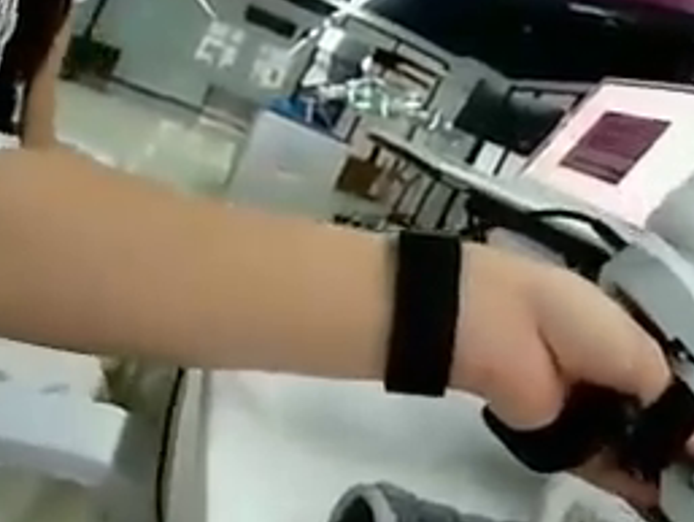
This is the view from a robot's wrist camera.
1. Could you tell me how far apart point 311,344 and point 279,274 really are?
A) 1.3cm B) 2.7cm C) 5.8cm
B
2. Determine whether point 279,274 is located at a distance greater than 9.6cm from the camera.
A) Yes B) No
A
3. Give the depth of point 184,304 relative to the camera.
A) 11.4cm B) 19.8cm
B
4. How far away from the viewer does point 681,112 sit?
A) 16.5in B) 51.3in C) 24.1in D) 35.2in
C
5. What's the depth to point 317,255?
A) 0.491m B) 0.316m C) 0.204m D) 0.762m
C
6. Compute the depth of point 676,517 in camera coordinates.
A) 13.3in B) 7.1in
B
